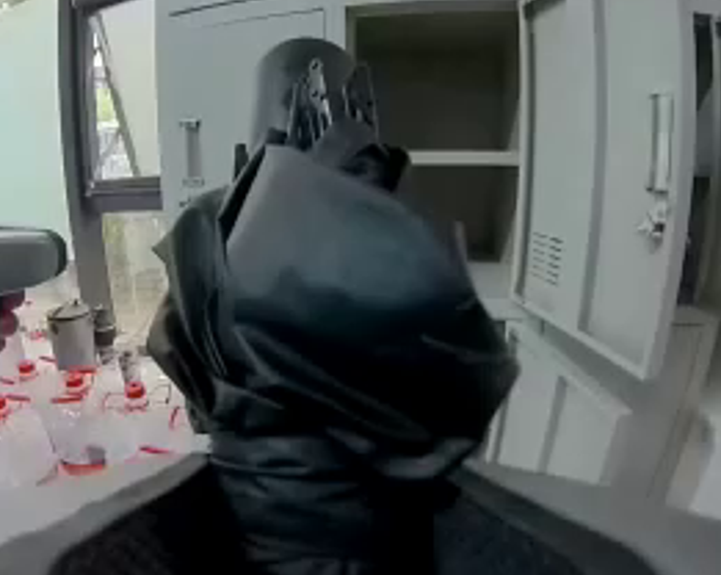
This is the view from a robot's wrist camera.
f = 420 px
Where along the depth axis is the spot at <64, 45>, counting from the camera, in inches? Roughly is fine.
roughly 51 in
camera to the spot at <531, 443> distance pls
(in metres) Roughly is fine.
roughly 0.56 m
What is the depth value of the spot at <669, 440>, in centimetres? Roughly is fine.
roughly 61 cm
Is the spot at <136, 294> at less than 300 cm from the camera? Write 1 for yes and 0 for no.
1
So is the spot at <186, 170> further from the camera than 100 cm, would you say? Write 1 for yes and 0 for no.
0
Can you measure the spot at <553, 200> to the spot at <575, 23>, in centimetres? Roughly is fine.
roughly 22 cm
